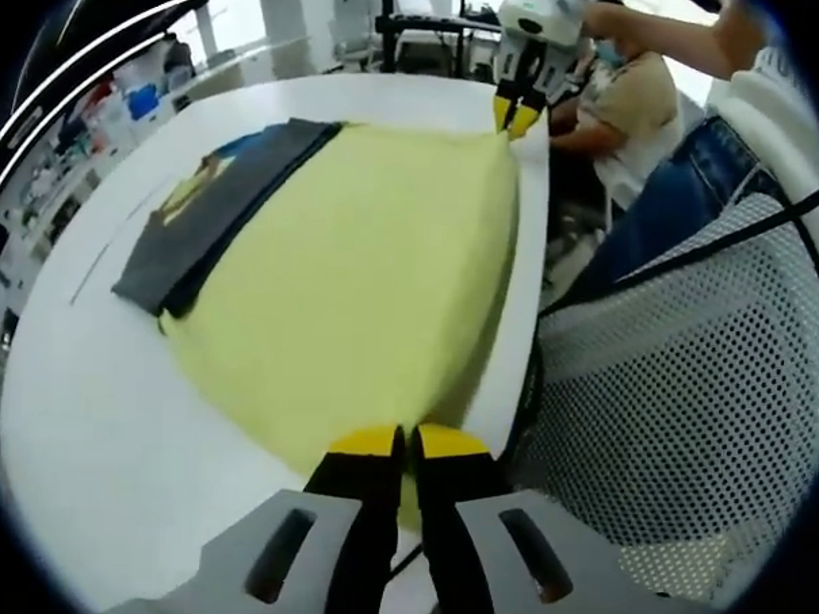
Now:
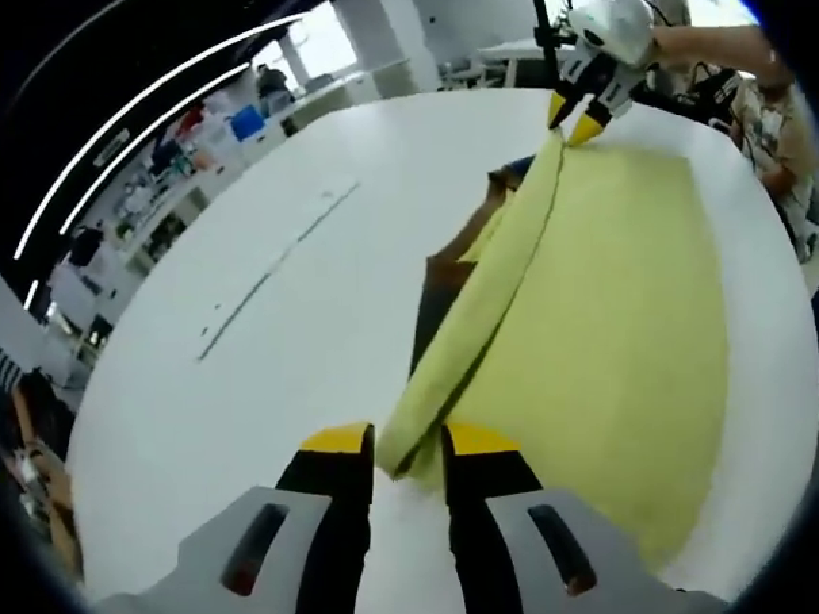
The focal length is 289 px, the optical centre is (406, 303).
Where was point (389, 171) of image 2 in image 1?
[187, 162]
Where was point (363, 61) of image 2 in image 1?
[270, 36]
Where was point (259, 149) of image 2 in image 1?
[148, 129]
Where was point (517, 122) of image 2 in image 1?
[293, 109]
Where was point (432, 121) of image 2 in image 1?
[242, 113]
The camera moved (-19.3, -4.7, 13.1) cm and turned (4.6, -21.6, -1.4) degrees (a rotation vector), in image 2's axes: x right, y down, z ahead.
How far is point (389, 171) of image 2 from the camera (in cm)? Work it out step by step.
Match in image 1: (187, 162)
Lens distortion: too large to triangulate
Estimated depth ≈ 34.2 cm
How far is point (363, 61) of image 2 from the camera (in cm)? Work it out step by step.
Match in image 1: (270, 36)
Lens distortion: too large to triangulate
Estimated depth ≈ 302.7 cm
